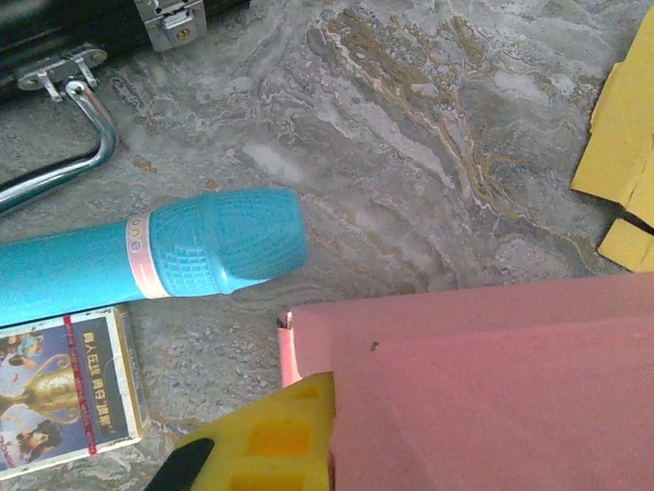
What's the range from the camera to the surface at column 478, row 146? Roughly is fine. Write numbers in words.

Twenty-three centimetres

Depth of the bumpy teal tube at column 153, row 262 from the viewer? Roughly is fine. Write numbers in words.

Sixteen centimetres

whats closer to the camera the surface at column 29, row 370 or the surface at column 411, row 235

The surface at column 29, row 370

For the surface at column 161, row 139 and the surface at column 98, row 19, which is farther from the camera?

The surface at column 161, row 139

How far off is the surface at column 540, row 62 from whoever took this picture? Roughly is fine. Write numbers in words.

Twenty-five centimetres

